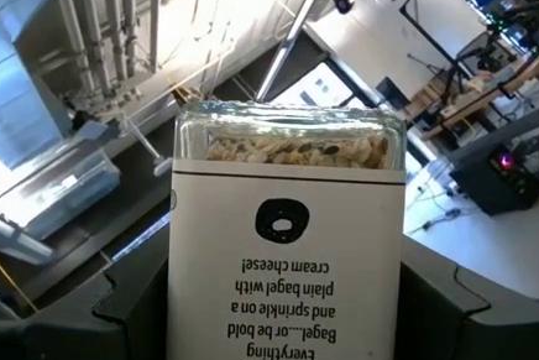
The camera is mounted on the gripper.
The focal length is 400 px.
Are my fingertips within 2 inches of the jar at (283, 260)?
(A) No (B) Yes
(B) Yes
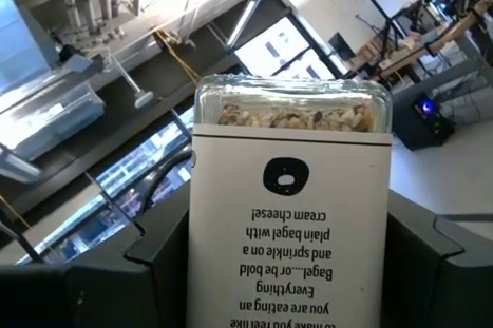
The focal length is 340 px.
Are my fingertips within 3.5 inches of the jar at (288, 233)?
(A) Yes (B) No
(A) Yes
